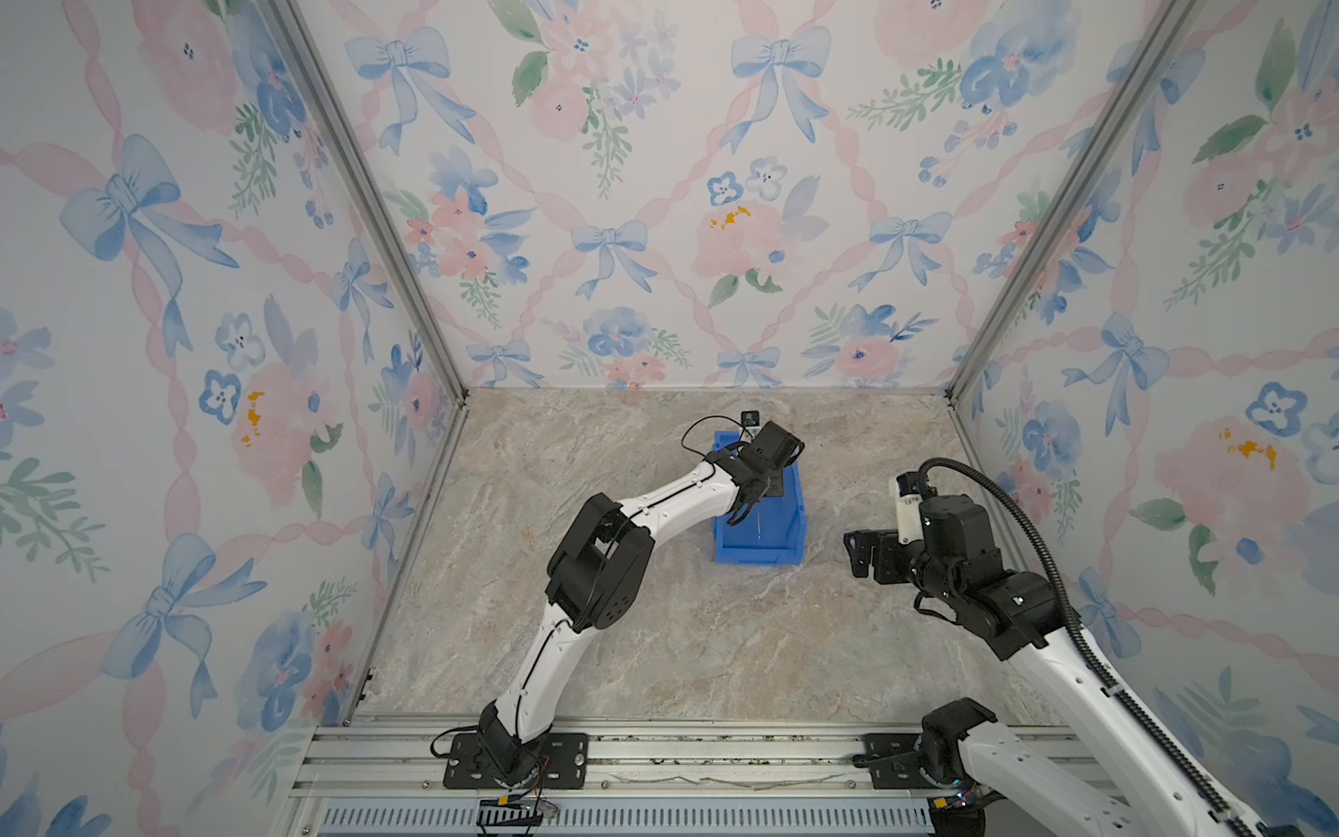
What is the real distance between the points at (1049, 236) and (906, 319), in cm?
27.4
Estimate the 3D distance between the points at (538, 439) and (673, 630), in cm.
51.7
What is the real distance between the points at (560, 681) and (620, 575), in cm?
18.9
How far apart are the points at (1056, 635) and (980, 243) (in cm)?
77.0
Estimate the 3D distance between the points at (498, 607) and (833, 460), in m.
0.718
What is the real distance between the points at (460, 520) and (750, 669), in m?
0.606
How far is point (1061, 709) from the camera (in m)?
0.483
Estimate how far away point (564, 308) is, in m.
1.093
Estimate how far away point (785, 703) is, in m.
0.809
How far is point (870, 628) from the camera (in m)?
0.882
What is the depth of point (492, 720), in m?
0.657
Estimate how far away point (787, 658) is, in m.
0.852
